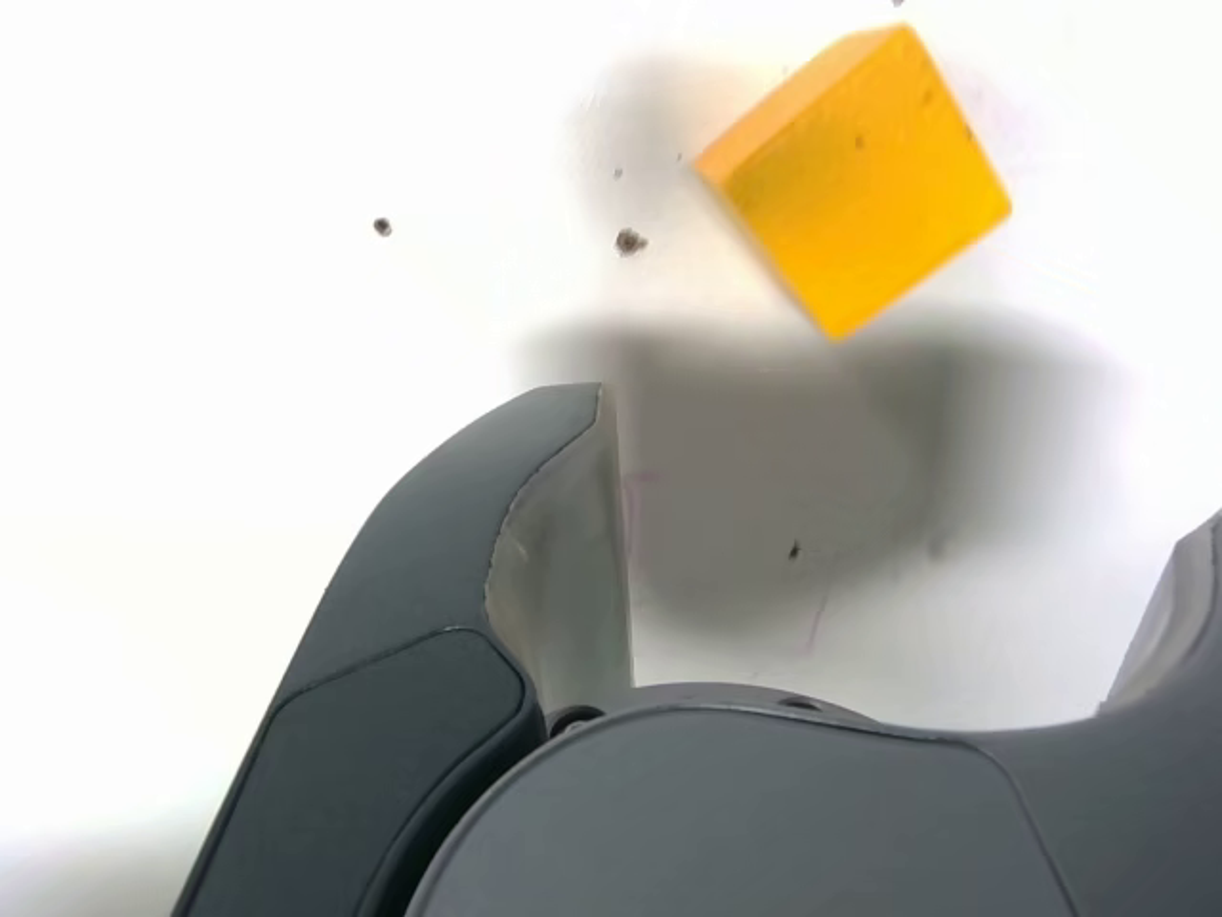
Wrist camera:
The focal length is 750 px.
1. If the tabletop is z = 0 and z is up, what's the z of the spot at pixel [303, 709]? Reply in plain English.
Its height is 12.7 cm.
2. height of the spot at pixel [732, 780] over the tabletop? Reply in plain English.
Its height is 14.0 cm.
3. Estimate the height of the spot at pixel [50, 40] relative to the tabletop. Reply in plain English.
Its height is 0.0 cm.
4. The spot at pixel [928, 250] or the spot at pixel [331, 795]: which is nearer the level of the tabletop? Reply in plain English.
It's the spot at pixel [928, 250].
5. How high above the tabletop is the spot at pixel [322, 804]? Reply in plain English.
Its height is 13.6 cm.
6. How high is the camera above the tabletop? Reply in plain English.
The camera is at 17.9 cm.
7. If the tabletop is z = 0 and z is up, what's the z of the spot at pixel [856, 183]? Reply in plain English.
Its height is 3.8 cm.
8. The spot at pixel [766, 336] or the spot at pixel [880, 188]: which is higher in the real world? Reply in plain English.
The spot at pixel [880, 188] is higher.
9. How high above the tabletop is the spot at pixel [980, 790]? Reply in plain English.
Its height is 14.3 cm.
